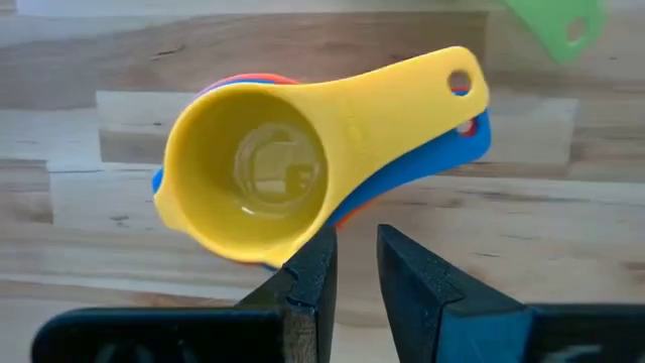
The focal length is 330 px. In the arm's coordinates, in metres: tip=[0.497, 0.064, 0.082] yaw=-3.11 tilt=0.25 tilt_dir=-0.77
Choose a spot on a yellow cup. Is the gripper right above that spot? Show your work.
Yellow cup: at (225, 195)
Spot straight below the gripper: (372, 187)
Error right in the image ≈ -0.066 m
Error up in the image ≈ 0.004 m
Image right, in the arm's axes = (cos(yaw), sin(yaw)) = (cos(-3.11), sin(-3.11)) = (-1.000, -0.032)
Image up, in the arm's axes = (-sin(yaw), cos(yaw)) = (0.032, -1.000)
Move = error right × image right + error up × image up = -0.066 × (-1.000, -0.032) + 0.004 × (0.032, -1.000) = (0.066, -0.002) m
New position = tip + move = (0.497, 0.064) + (0.066, -0.002) = (0.563, 0.062) m
Distance to move = √(0.066² + (-0.002)²) = 0.066 m
Lined up (within 0.02 m)? 0.066 ≥ 0.02, so no
